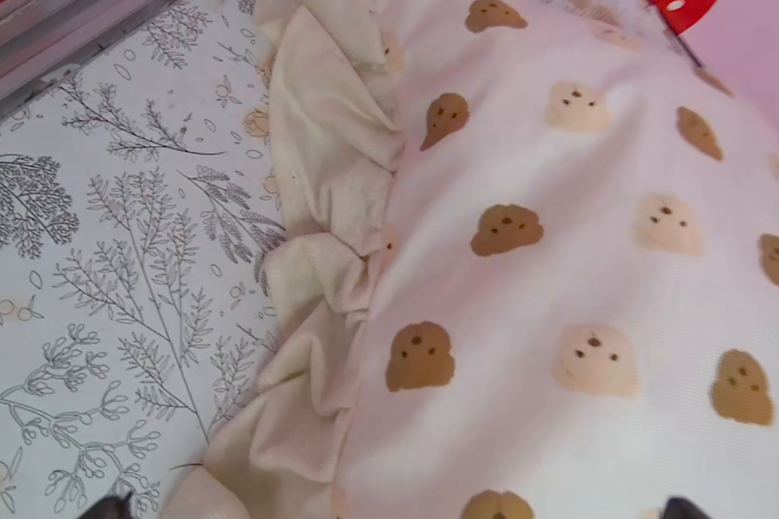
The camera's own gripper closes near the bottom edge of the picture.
What is the fingertip distance to the fabric seen at (603, 350)?
7.1 in.
